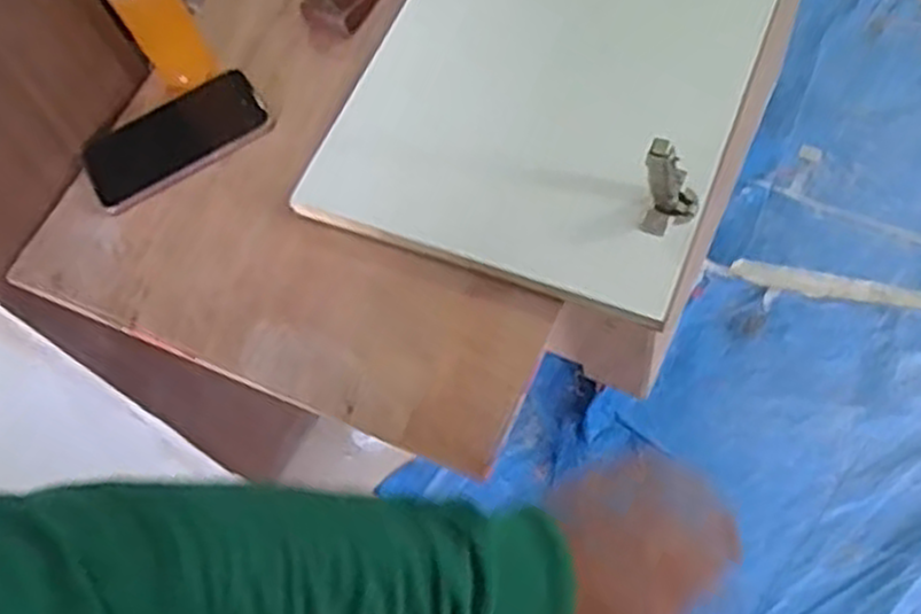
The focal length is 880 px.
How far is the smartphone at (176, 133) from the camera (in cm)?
79.7
